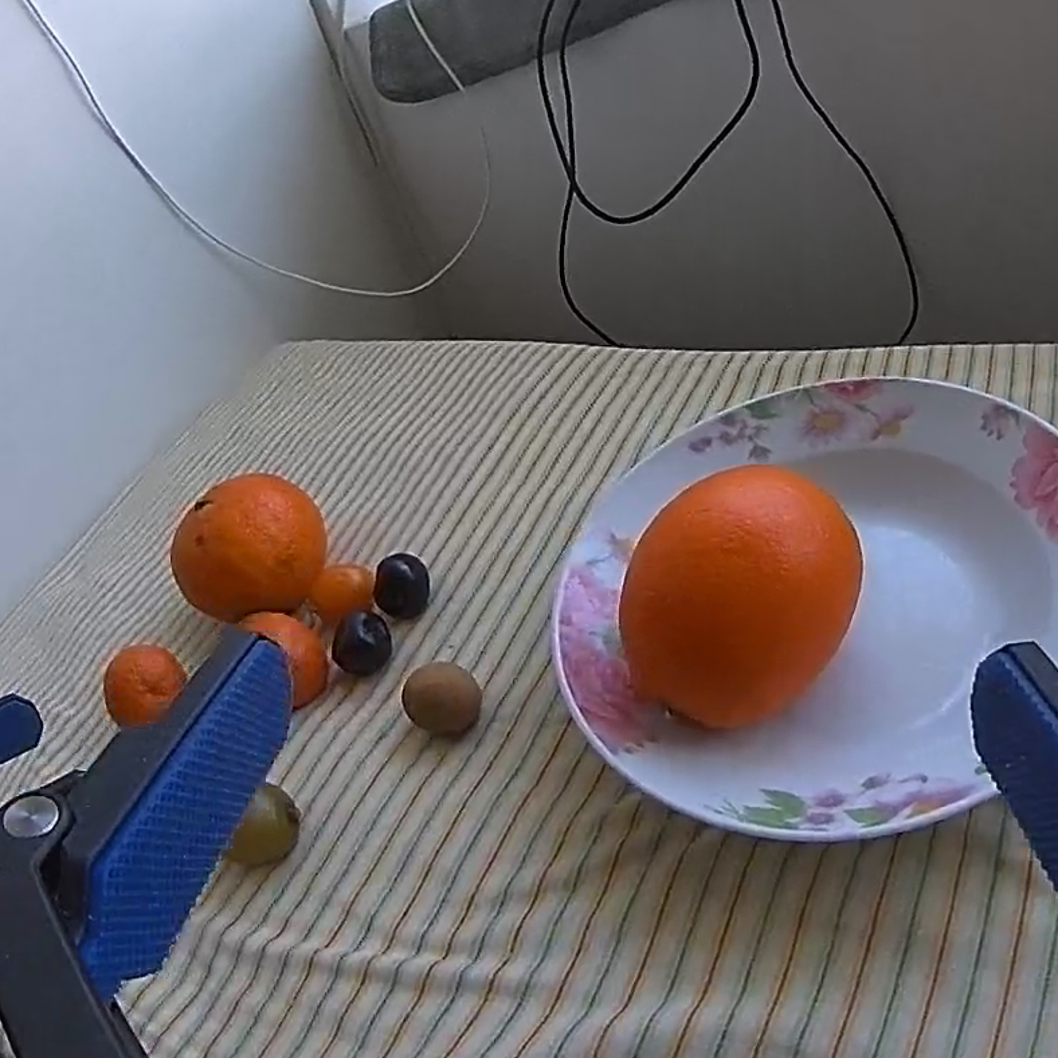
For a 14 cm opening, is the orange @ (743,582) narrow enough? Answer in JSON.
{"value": true}
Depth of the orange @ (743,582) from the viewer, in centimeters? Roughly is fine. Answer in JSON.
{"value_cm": 20}
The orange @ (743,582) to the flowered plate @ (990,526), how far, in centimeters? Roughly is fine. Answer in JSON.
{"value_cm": 10}
